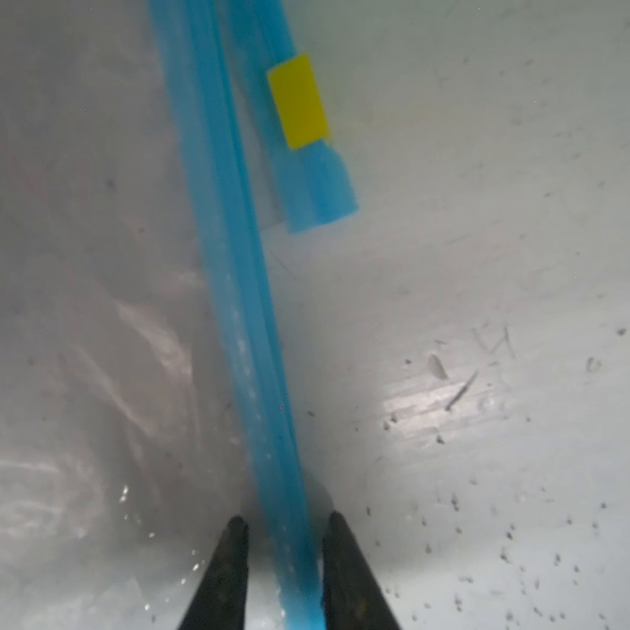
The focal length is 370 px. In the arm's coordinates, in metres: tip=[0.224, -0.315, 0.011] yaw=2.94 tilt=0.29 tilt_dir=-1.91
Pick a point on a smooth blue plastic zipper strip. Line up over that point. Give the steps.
Smooth blue plastic zipper strip: at (186, 21)
Going straight down, the gripper lands at: (284, 530)
Error right in the picture ~ -0.020 m
Error up in the picture ~ 0.107 m
Picture right, in the arm's axes = (cos(yaw), sin(yaw)) = (cos(2.94), sin(2.94)) = (-0.980, 0.200)
Picture up, in the arm's axes = (-sin(yaw), cos(yaw)) = (-0.200, -0.980)
Move = error right * picture right + error up * picture up = -0.020 * (-0.980, 0.200) + 0.107 * (-0.200, -0.980) = (-0.002, -0.109) m
New position = tip + move = (0.224, -0.315) + (-0.002, -0.109) = (0.222, -0.424) m
Length of the move = sqrt((-0.002)**2 + (-0.109)**2) = 0.109 m
Lined up to begin with (within 0.02 m)? 0.109 >= 0.02, so no
